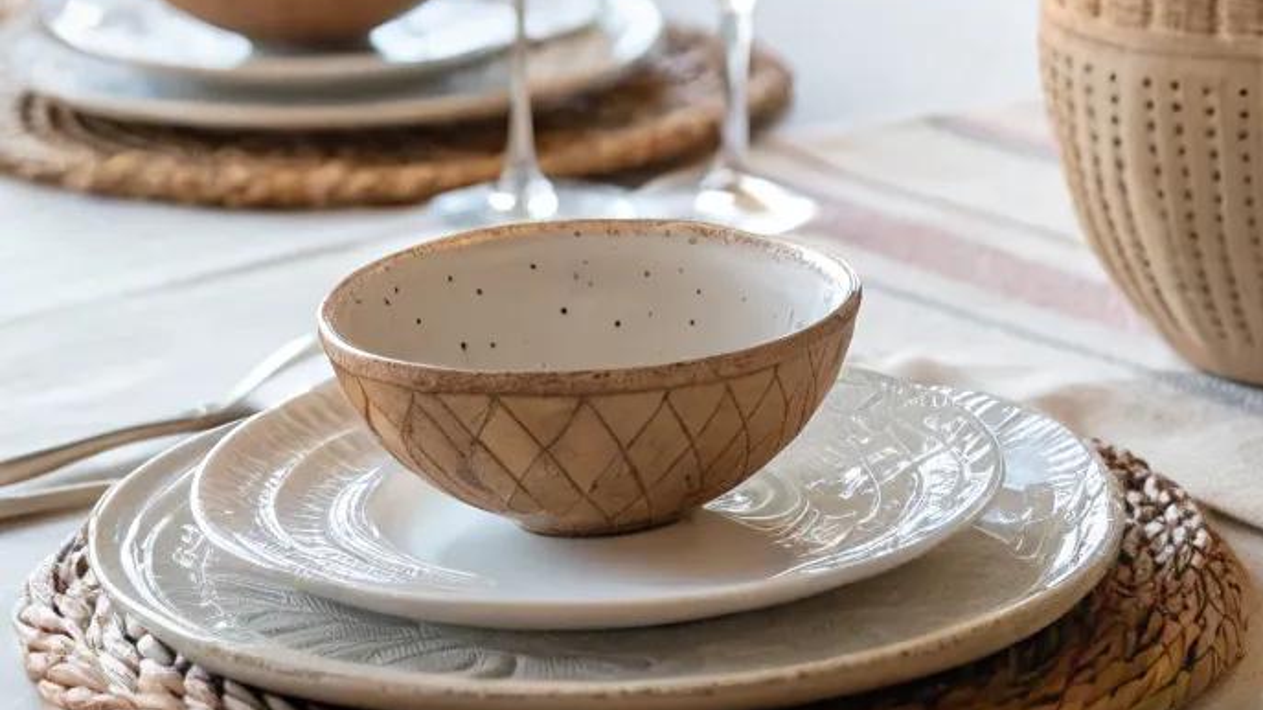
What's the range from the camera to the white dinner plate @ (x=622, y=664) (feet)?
Its depth is about 4.1 feet.
